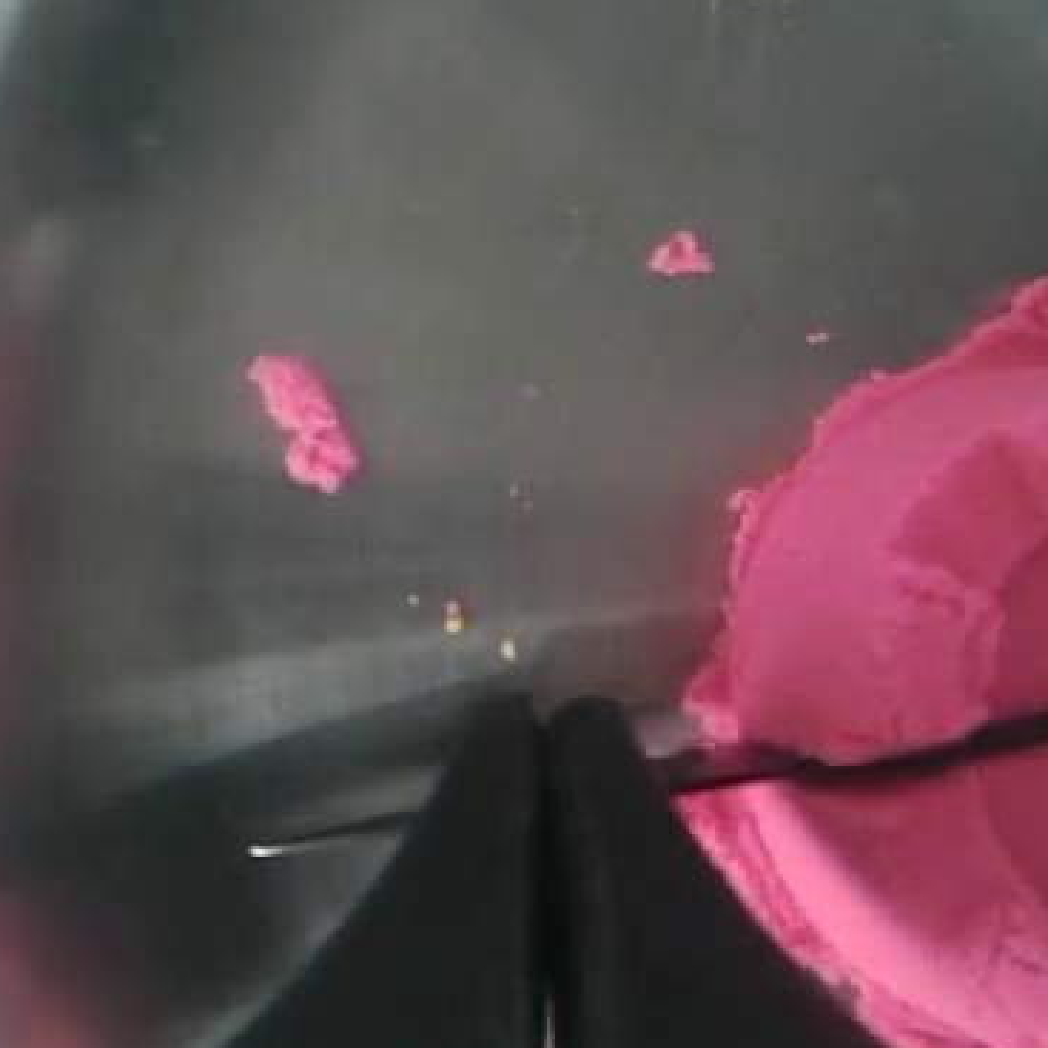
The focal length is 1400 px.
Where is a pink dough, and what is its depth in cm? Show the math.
Location: (294, 394)
Edge pixels: (274, 357), (336, 491)
Span in the image = √((336 − 274)² + (491 − 357)²) = 148 px
Real span ≈ 1.5 cm
Depth = focal length × real span ÷ span in the image = 1400 × 1.5 ÷ 148 = 14.2 cm
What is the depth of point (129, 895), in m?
0.131
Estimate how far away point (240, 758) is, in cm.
13.7
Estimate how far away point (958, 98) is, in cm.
15.4
